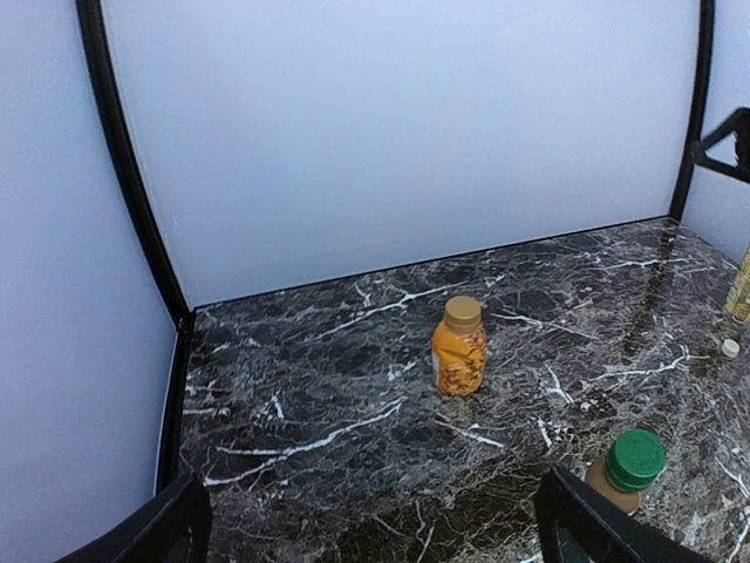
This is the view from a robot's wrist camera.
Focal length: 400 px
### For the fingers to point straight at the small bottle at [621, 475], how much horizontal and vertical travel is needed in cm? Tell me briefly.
Roughly 15.9 cm right and 10.5 cm down.

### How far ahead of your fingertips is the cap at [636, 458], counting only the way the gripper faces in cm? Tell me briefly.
Around 7.5 cm forward.

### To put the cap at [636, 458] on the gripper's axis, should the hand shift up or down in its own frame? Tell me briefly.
It's down in the gripper's frame.

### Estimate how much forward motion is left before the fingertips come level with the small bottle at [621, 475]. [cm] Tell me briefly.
7.0 cm along the approach axis.

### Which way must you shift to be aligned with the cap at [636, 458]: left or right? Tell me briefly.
Confirmed: right.

